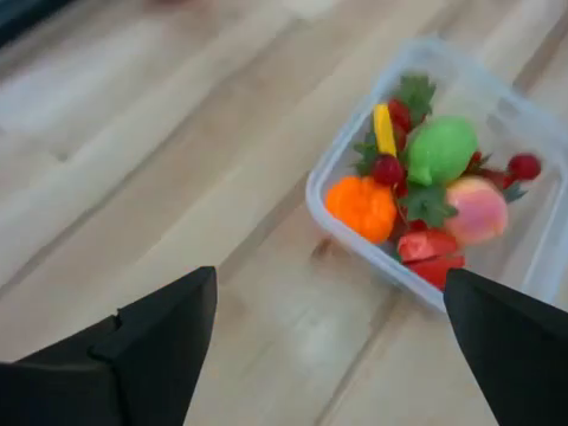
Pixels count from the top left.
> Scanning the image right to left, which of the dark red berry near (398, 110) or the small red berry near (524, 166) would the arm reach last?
The dark red berry
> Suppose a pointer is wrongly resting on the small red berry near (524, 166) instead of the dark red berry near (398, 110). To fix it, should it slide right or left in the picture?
Left
